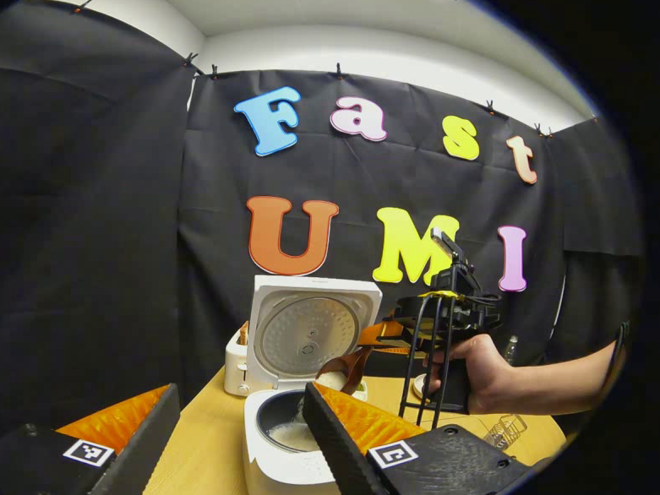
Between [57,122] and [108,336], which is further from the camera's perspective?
[108,336]

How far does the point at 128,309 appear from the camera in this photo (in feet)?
2.031

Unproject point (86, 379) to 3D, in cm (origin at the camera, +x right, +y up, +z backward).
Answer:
(-66.4, -43.1, -44.0)

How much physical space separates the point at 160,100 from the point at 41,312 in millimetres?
870

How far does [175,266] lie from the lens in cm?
81.9

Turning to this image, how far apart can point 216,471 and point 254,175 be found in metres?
0.982

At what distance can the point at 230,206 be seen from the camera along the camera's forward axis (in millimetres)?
889

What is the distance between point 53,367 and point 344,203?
1099 millimetres

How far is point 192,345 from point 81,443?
3.163ft

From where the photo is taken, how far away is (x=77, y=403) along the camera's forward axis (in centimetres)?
38.3

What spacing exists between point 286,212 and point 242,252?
22.2 centimetres

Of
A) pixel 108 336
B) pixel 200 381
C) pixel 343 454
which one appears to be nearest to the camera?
pixel 343 454

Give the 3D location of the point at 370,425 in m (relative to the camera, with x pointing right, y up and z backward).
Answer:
(0.024, -0.084, -0.092)

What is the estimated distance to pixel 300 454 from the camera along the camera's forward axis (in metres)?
0.239

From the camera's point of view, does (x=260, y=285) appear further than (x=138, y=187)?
No

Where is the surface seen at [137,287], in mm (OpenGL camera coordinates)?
(-578, -133, -659)

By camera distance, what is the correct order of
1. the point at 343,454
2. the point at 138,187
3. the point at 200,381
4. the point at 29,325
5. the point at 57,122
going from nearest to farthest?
the point at 343,454 → the point at 29,325 → the point at 57,122 → the point at 138,187 → the point at 200,381

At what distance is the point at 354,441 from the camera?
0.080 meters

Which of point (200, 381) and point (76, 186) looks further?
point (200, 381)

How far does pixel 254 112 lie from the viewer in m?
0.913

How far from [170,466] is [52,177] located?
0.791 metres

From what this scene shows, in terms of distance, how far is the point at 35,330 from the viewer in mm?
321

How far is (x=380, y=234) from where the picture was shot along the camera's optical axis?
3.171 feet
